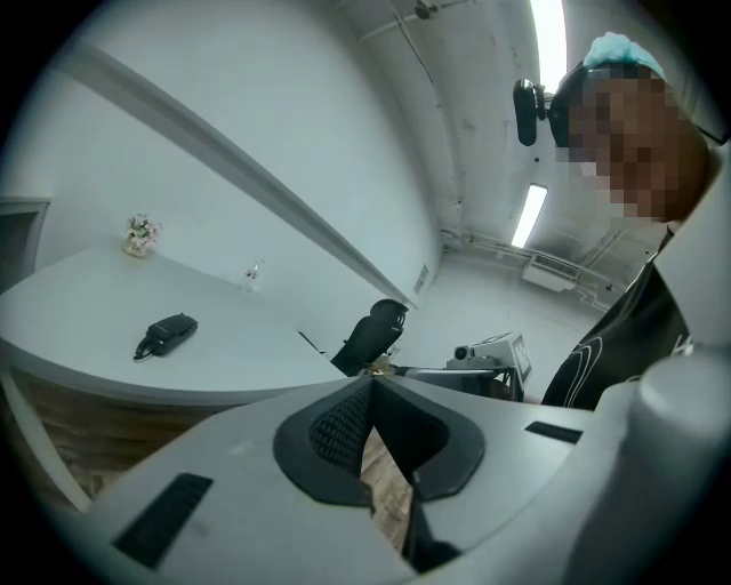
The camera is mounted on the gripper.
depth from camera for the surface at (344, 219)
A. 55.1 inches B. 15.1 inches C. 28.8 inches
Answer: A
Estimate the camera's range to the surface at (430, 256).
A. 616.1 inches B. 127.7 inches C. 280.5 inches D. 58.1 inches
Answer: B
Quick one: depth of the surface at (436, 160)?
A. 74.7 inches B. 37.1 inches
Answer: A
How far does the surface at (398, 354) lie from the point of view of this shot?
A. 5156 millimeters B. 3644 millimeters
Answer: B
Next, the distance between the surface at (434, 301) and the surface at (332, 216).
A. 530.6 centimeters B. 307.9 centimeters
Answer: B
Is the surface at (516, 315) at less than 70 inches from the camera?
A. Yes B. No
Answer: B
